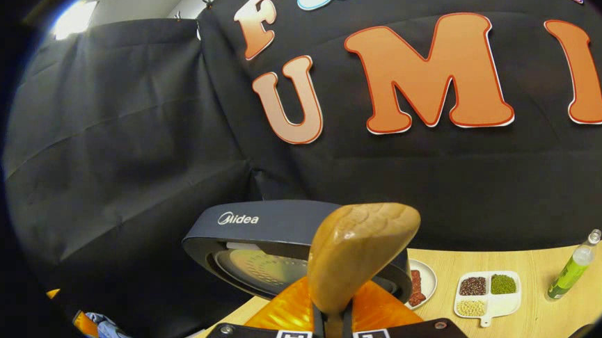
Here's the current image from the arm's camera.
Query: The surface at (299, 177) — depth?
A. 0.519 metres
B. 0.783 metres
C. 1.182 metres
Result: B.
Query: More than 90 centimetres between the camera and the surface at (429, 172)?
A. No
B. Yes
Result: A.
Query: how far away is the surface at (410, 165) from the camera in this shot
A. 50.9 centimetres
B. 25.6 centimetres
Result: A.
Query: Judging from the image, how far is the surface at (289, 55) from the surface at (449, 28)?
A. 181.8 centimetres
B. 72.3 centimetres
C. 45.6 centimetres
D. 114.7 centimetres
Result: C.
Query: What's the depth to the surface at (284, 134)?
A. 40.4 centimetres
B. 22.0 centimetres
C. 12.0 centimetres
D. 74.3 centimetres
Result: D.
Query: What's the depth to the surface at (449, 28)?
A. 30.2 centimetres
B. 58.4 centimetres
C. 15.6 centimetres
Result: A.
